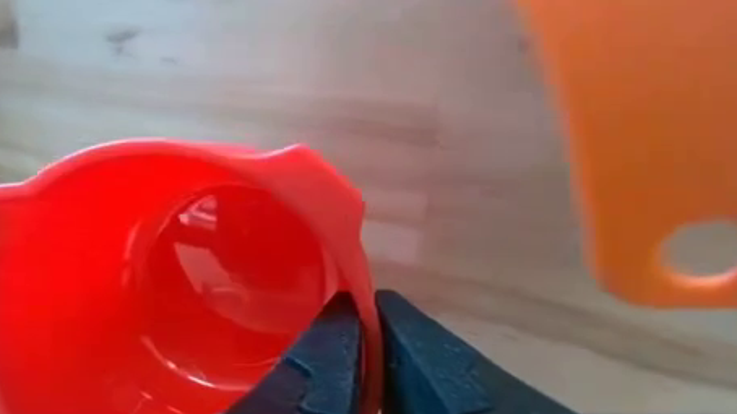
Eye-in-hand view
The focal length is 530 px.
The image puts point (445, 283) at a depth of 13.5 cm.
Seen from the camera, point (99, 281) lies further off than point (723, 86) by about 5.2 cm.
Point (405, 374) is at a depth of 7.8 cm.
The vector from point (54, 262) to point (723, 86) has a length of 11.8 cm.
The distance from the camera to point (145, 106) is 16.1 cm.
